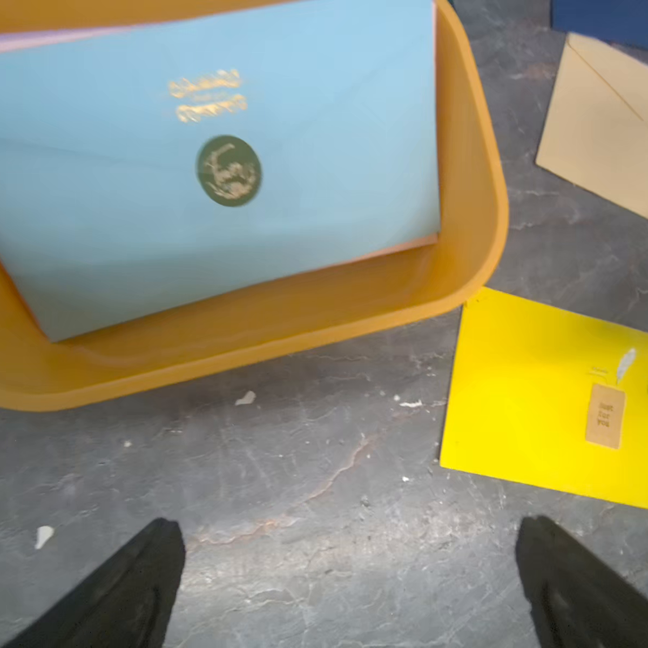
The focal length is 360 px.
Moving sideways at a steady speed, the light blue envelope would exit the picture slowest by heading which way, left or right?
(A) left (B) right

(B)

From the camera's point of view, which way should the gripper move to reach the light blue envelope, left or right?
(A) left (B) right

(A)

